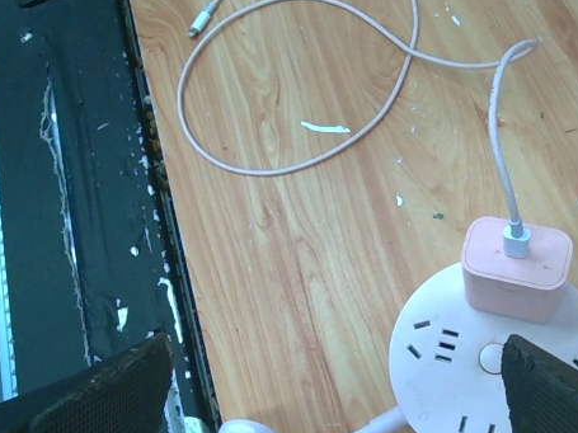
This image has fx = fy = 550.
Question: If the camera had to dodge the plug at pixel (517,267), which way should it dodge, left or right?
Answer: left

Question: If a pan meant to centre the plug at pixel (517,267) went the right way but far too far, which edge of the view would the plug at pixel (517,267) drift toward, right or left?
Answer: left

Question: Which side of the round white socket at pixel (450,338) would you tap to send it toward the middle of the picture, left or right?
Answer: right

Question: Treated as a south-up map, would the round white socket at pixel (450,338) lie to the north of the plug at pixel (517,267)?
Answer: yes

